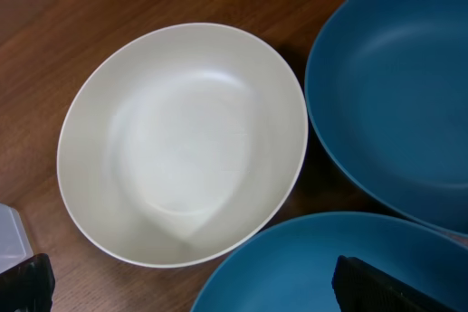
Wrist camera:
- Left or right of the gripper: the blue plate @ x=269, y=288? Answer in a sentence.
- For the blue plate @ x=269, y=288, it's right.
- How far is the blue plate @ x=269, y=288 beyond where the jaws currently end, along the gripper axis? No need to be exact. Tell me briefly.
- 0.08 metres from the fingertips.
